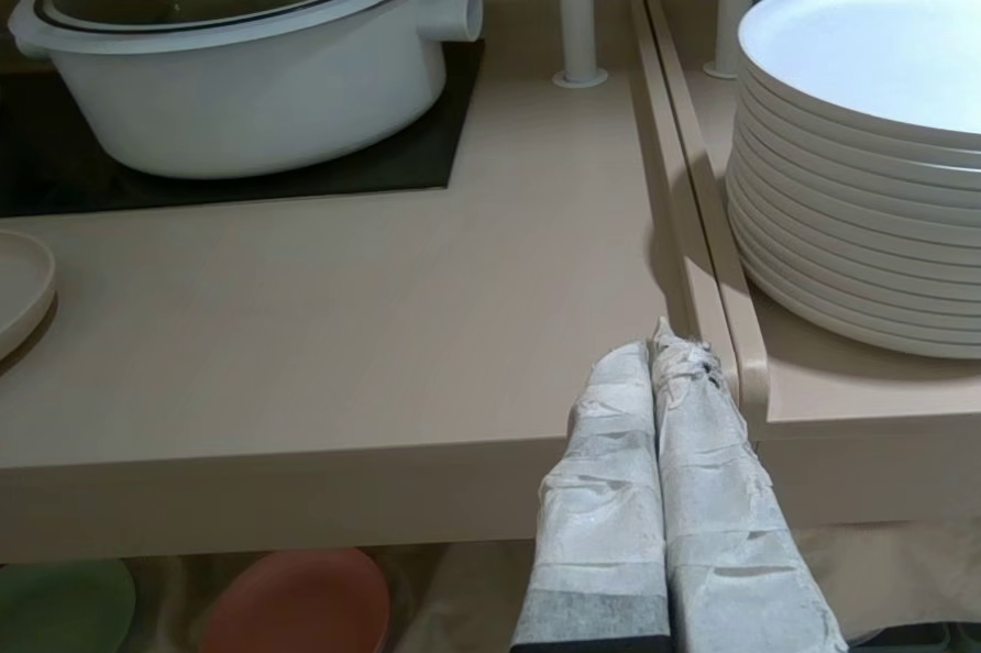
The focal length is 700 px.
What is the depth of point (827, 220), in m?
0.341
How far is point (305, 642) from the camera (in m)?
0.727
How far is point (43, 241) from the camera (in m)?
0.510
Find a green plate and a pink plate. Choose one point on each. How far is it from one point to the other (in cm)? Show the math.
Green plate: pixel (28, 644), depth ≈ 73.2 cm
Pink plate: pixel (294, 632), depth ≈ 73.4 cm
Offset in the image plane ≈ 28.4 cm
Depth offset = 73.4 - 73.2 = 0.2 cm
Total distance = sqrt(offset in the image plane^2 + depth offset^2) = sqrt(28.4^2 + 0.2^2) = 28.4 cm
